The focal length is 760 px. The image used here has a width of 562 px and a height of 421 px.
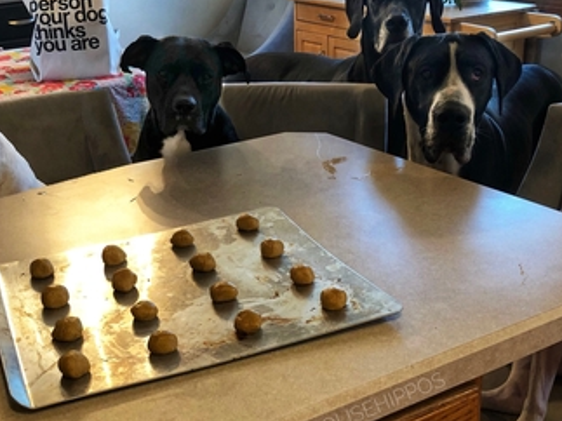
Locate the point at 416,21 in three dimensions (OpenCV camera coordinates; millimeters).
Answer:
(465, -645, 2631)

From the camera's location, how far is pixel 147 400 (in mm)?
744

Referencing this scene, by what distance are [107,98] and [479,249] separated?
4.05ft

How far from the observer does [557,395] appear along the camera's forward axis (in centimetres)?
145

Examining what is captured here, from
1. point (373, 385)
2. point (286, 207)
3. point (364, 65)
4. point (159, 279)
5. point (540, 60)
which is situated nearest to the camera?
point (373, 385)

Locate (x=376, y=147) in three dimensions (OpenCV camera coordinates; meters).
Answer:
(0.26, -0.17, 2.07)

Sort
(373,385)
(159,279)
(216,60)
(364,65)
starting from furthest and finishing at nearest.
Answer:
(364,65)
(216,60)
(159,279)
(373,385)

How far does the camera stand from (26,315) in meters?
0.90

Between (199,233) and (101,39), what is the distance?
220 cm

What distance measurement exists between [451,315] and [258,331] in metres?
0.23

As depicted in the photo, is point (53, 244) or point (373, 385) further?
point (53, 244)

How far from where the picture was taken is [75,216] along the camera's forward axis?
1.25 metres

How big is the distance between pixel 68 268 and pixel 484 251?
1.84ft

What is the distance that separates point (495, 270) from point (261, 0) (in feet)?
15.6

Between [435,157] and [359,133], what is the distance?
0.30m

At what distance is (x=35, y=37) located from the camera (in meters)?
3.06

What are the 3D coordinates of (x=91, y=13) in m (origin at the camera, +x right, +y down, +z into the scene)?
(-0.74, -0.77, 3.03)

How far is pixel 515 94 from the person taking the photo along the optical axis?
7.37 ft

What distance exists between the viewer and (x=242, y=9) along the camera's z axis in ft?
18.6

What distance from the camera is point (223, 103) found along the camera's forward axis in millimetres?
2107

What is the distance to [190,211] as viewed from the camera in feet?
4.15

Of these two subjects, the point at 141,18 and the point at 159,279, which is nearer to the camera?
the point at 159,279

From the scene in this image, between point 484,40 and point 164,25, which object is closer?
point 484,40
